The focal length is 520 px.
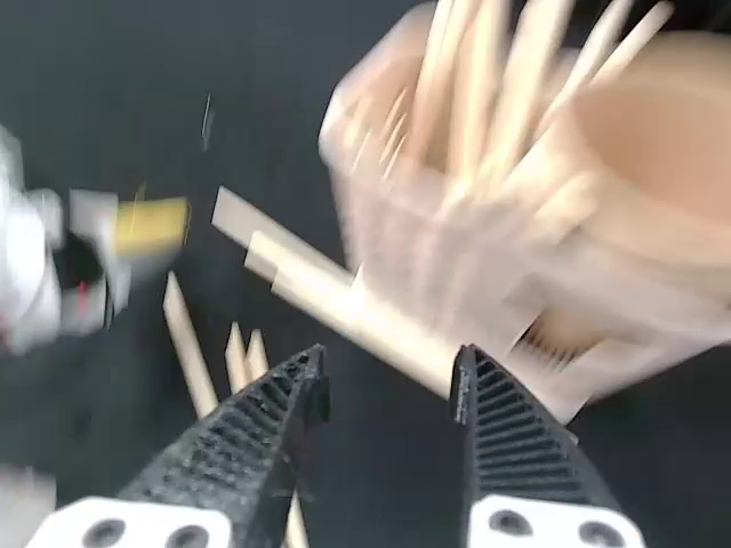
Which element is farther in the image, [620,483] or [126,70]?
[126,70]

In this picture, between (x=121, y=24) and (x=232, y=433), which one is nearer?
(x=232, y=433)

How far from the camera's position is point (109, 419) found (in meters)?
0.288

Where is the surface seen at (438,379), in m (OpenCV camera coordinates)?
(0.044, 0.063, 0.290)

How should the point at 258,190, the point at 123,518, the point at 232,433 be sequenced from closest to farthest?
the point at 123,518 → the point at 232,433 → the point at 258,190

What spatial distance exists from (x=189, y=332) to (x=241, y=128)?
0.149 m

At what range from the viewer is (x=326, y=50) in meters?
0.396

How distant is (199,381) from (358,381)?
0.295 ft

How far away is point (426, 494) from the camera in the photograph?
0.267 meters

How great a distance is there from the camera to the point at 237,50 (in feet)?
1.294

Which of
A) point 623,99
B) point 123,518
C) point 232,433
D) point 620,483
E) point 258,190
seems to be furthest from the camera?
point 258,190

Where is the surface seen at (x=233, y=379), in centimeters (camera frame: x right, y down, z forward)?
(-7.1, 6.4, 29.4)

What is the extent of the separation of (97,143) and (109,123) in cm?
1.7

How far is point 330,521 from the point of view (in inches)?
10.37

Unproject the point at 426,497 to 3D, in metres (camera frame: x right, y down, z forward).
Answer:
(0.035, 0.119, 0.267)

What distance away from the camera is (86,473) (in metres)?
0.277

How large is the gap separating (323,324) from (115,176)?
177 millimetres

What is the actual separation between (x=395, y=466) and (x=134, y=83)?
321 mm

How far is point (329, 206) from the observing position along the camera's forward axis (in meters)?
0.338

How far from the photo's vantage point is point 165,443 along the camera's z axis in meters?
0.281

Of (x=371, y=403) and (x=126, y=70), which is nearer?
(x=371, y=403)

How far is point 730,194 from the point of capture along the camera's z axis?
0.531 feet

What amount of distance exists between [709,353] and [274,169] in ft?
0.940
